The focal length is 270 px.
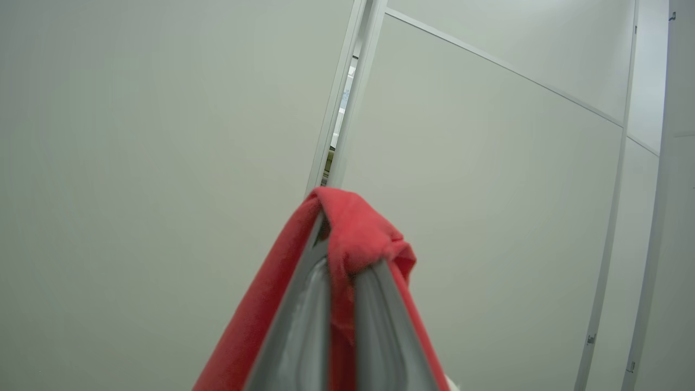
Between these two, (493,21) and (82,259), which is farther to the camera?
(493,21)

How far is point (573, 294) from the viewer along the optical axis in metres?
0.861

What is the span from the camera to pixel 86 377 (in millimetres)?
479

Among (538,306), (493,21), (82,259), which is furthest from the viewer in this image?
(538,306)

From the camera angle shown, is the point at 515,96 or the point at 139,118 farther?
the point at 515,96

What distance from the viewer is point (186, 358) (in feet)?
1.760

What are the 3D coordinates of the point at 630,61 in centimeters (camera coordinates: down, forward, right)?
(-49.0, 90.8, 105.3)

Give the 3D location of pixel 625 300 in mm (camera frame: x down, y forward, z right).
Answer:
(361, 857, 963)

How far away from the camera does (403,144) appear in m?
0.663

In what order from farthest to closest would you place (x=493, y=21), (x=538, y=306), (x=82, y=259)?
(x=538, y=306), (x=493, y=21), (x=82, y=259)

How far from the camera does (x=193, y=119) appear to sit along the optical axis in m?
0.533

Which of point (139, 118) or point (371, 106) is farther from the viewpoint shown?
point (371, 106)

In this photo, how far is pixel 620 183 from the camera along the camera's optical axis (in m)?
0.842

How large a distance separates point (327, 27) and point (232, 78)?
9.77 inches

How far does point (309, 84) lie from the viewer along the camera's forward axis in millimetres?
603

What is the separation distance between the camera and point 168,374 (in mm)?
526

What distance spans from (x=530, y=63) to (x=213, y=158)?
900mm

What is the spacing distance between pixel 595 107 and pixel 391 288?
1.186m

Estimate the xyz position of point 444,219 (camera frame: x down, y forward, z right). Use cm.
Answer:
(6.7, 70.6, 26.6)

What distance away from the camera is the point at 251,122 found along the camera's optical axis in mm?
568

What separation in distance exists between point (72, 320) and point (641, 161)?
1627 mm

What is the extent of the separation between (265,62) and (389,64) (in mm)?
289

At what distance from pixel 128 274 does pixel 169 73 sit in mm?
401
